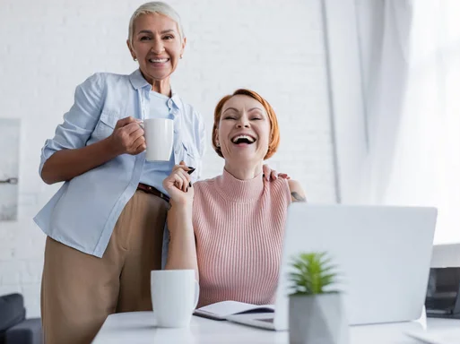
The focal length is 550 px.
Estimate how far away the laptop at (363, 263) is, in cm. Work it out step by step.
Opposite edges: (281, 267), (429, 267)
Real size ≈ 22.6 cm
Size in the image = 429 - 281 = 148 px
Distance = focal length × real size / size in the image = 550 × 22.6 / 148 = 84.0 cm
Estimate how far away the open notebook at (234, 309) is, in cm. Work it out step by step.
Opposite edges: (199, 315), (272, 304)
Real size ≈ 14.2 cm
Size in the image = √((272 - 199)² + (315 - 304)²) = 74 px
Distance = focal length × real size / size in the image = 550 × 14.2 / 74 = 105.5 cm
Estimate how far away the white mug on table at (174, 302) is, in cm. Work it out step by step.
Opposite edges: (174, 269), (174, 328)
Real size ≈ 9.5 cm
Size in the image = 328 - 269 = 59 px
Distance = focal length × real size / size in the image = 550 × 9.5 / 59 = 88.6 cm
